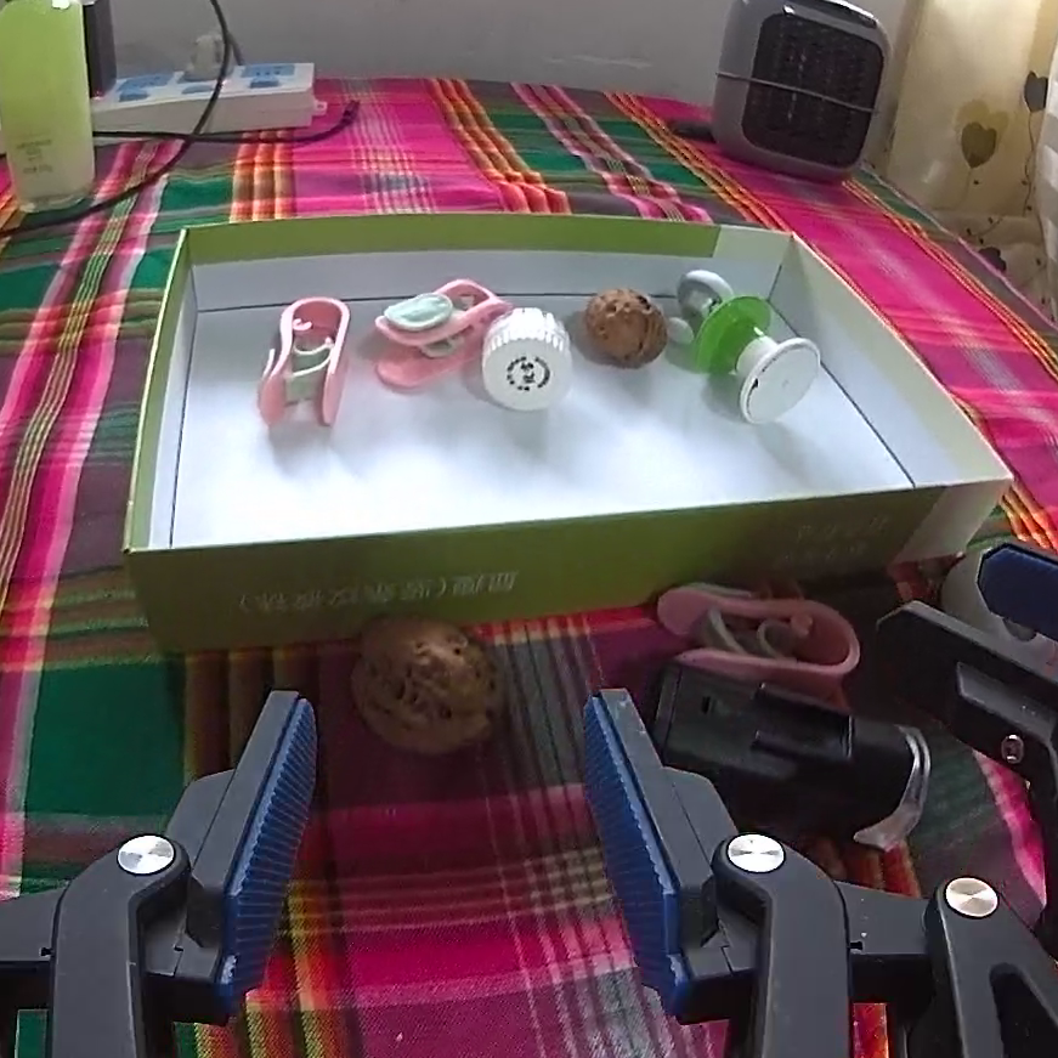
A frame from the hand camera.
If a second camera were placed far out along the first camera's view direction, facing back at it, which object would it see as more distant, the green bottle at 38,30 or the wrinkled brown walnut at 423,678? Return JSON.

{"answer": "the wrinkled brown walnut"}

Looking at the front of a transparency of this image, is the wrinkled brown walnut at 423,678 on the left or right of the green bottle at 38,30? Return JSON.

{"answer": "right"}

Moving the green bottle at 38,30 which way, right or left, would make it more off-centre in the picture? Return JSON.

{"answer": "left"}

Counting pixel rows from the top of the image, which of the wrinkled brown walnut at 423,678 or the green bottle at 38,30 has the lower row index? Return JSON.

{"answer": "the green bottle"}

